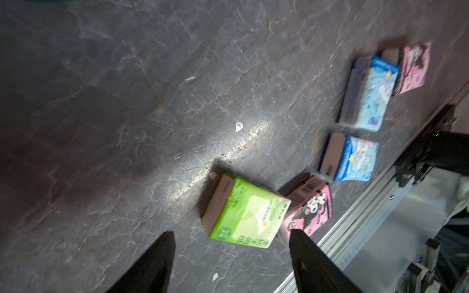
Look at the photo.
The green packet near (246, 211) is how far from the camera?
approximately 5.6 inches
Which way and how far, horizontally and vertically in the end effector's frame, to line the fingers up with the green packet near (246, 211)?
right: 0.5 inches, down: 0.9 inches
